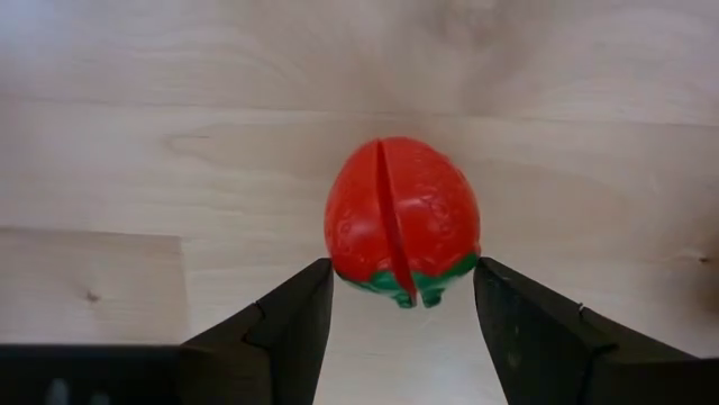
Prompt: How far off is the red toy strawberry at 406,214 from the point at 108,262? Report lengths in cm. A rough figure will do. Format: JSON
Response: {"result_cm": 12}

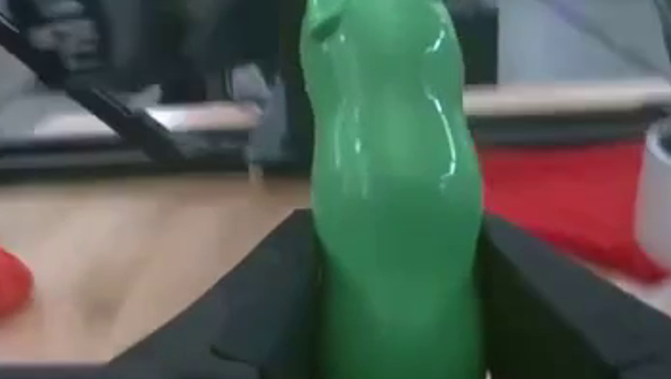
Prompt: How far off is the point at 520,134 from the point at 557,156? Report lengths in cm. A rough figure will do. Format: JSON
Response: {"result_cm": 4}

